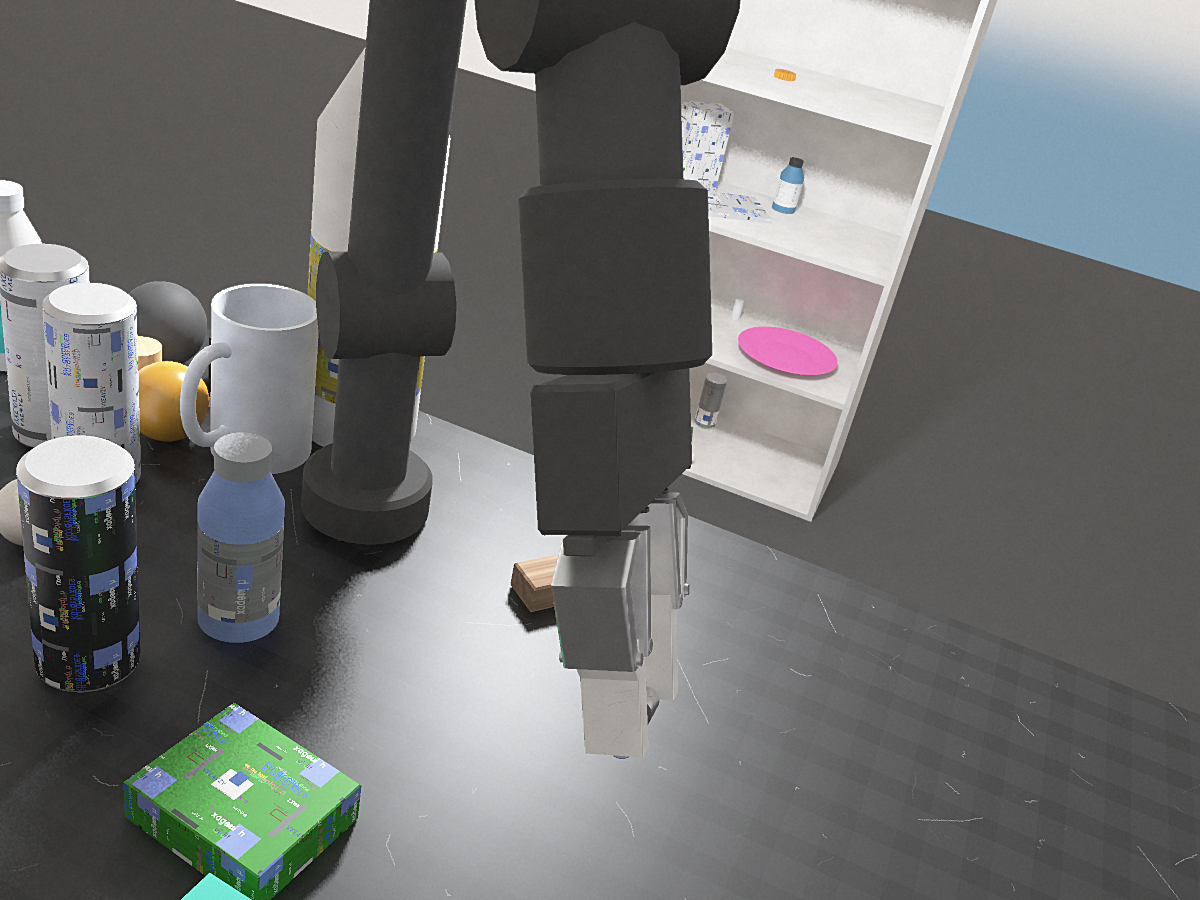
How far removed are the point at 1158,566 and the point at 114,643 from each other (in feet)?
8.562

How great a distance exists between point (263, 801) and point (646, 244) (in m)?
0.337

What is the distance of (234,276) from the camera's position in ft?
10.137

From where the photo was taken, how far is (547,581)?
737mm

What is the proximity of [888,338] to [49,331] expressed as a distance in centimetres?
311.9

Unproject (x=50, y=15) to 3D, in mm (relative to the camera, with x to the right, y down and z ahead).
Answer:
(-2311, -1827, 4849)

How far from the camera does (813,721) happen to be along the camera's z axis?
0.702 m

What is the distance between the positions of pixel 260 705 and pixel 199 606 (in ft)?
0.249

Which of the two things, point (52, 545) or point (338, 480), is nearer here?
point (52, 545)

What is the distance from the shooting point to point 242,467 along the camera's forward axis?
2.020ft

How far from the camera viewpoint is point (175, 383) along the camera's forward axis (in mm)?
796

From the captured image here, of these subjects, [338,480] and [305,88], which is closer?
[338,480]

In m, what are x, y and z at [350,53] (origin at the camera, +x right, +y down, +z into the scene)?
(-1.127, -1.792, 5.209)

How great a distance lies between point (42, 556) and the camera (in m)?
0.565

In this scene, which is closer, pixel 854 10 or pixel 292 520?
pixel 292 520

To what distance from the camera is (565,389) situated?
0.358 m

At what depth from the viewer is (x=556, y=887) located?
567 mm
